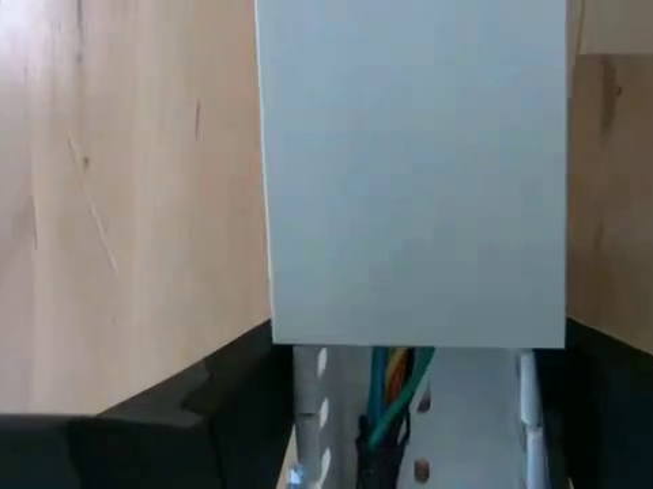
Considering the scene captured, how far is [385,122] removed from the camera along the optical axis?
0.076 m

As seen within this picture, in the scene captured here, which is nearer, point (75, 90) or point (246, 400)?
point (246, 400)

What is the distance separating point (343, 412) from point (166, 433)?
51 millimetres

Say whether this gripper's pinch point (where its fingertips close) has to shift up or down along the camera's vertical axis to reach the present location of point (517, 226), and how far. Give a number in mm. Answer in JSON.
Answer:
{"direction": "up", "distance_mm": 23}

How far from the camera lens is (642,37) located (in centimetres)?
9.7

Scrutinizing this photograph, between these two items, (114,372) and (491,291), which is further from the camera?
(114,372)

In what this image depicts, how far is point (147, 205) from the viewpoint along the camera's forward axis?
0.484 ft

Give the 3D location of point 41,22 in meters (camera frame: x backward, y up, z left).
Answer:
(-0.153, 0.072, 0.092)

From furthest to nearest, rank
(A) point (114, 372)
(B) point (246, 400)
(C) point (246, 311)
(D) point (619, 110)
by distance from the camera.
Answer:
(A) point (114, 372)
(C) point (246, 311)
(D) point (619, 110)
(B) point (246, 400)

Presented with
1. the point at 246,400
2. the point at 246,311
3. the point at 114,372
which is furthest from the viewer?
the point at 114,372

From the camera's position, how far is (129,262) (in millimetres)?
153

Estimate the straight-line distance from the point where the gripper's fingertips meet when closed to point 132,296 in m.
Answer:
0.097

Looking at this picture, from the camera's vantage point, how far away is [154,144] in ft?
0.473

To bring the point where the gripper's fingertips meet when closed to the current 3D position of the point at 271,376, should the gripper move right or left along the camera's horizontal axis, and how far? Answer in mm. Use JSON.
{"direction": "left", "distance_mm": 31}

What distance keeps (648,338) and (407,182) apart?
81 mm

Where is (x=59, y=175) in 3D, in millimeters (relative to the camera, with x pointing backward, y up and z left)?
(-158, 23, 90)

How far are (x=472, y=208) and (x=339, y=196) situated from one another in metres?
0.023

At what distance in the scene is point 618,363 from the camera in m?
0.068

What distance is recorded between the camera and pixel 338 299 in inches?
3.12

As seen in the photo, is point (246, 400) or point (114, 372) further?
point (114, 372)

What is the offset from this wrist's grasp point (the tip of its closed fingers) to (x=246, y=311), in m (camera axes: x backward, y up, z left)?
(-0.033, -0.001, 0.046)

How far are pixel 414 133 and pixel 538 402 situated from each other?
55mm

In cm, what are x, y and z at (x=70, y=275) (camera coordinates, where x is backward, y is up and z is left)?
(-16.2, -1.1, 8.8)

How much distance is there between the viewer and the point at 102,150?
0.495 feet

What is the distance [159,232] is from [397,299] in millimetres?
97

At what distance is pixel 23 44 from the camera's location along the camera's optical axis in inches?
6.14

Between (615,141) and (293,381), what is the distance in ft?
0.310
